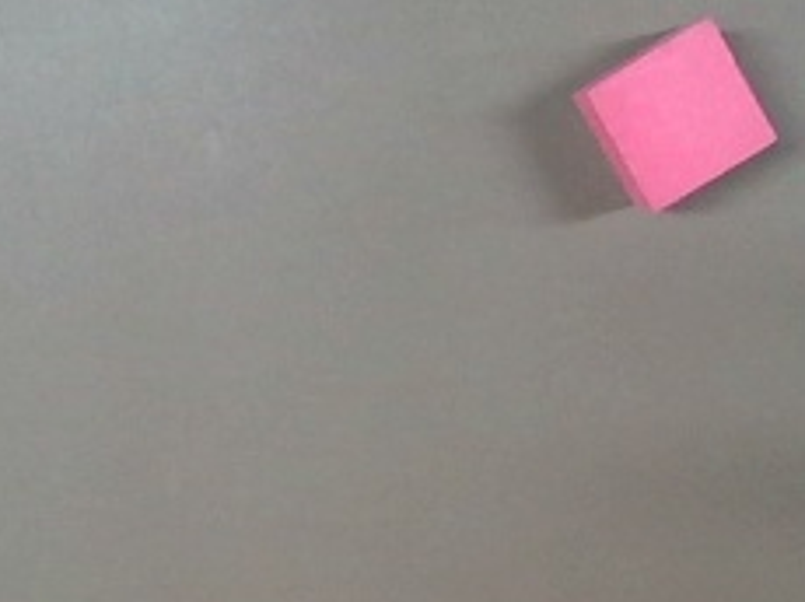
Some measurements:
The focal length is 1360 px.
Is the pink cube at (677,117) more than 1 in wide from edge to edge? Yes.
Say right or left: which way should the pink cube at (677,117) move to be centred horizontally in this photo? Left.
